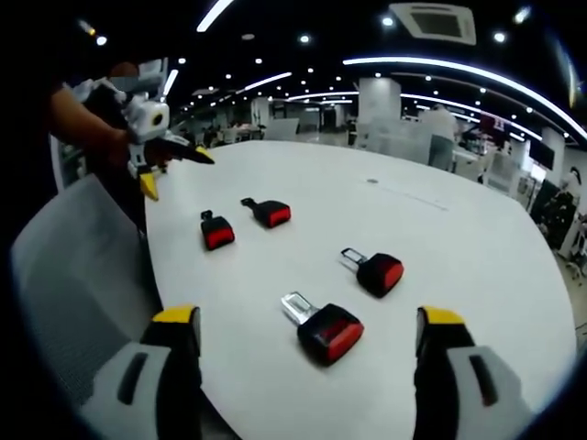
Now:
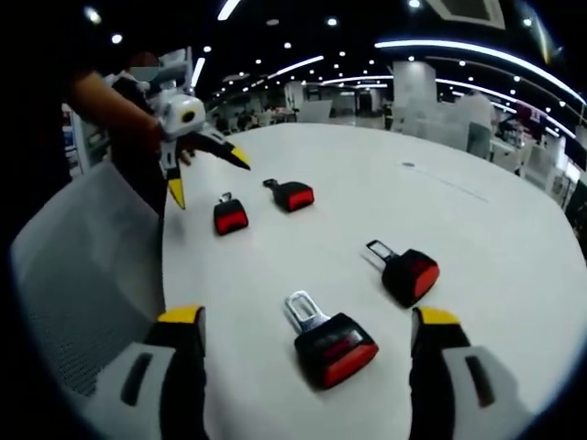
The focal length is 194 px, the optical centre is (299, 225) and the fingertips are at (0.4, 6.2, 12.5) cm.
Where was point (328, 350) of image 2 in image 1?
[326, 333]
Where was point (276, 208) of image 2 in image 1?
[257, 225]
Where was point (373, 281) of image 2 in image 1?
[349, 280]
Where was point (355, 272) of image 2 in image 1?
[333, 274]
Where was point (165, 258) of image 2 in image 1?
[156, 271]
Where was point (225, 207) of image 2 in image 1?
[210, 225]
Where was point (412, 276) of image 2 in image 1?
[381, 273]
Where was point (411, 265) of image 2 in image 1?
[379, 265]
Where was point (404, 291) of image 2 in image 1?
[375, 285]
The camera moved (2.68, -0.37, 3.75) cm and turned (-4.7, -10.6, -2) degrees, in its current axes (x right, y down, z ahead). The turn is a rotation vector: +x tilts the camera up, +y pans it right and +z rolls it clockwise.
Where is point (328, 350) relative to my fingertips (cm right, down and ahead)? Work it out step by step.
Match in image 1: (326, 333)
Lens distortion: too large to triangulate
Estimated depth ≈ 10.5 cm
Right of the camera ≈ 1.8 cm
Down from the camera ≈ 8.1 cm
Offset = (right, down, depth) − fingertips = (1.8, 8.1, 10.5) − (0.4, 6.2, 12.5) = (1.4, 1.9, -2.0) cm
Between the fingers? no
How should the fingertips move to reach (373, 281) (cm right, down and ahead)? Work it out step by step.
Match in image 1: (349, 280)
Lens distortion: too large to triangulate
Estimated depth ≈ 18.1 cm
Right of the camera ≈ 7.5 cm
Down from the camera ≈ 5.7 cm
Offset = (right, down, depth) − fingertips = (7.5, 5.7, 18.1) − (0.4, 6.2, 12.5) = (7.1, -0.5, 5.6) cm
Between the fingers? no
